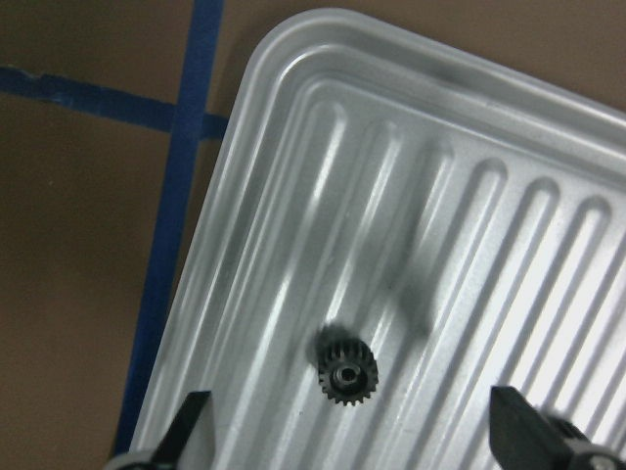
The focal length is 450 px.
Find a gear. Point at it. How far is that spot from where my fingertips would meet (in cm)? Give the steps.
Where the fingertips would meet: at (348, 399), depth ~ 16.0 cm
Gear: at (346, 362), depth ~ 16.2 cm
Ahead = object depth - fingertip depth = 16.2 - 16.0 = 0.2 cm
Right of the fingertips ~ 0.0 cm
Down from the fingertips ~ -1.2 cm
Total distance = sqrt(ahead**2 + right**2 + down**2) = sqrt(0.2**2 + 0.0**2 + (-1.2)**2) = 1.2 cm
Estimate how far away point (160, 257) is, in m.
0.167
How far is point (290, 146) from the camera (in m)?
0.158
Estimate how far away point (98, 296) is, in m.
0.170
